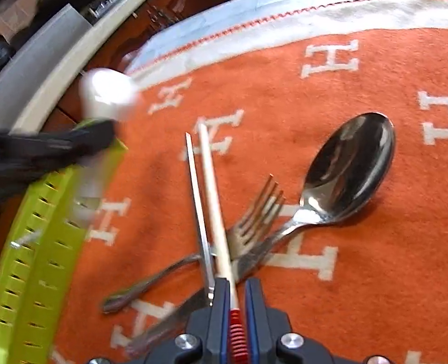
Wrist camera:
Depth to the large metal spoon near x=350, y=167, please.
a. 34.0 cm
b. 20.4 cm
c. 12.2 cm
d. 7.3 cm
c. 12.2 cm
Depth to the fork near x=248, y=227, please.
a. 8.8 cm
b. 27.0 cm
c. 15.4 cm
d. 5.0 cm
c. 15.4 cm
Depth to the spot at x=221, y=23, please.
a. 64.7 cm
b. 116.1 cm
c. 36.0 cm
c. 36.0 cm
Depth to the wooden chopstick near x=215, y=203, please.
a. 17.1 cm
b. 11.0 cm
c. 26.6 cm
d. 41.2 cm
a. 17.1 cm
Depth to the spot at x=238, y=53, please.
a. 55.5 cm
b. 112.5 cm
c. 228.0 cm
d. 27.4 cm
d. 27.4 cm
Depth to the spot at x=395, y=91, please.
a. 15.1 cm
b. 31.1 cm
a. 15.1 cm
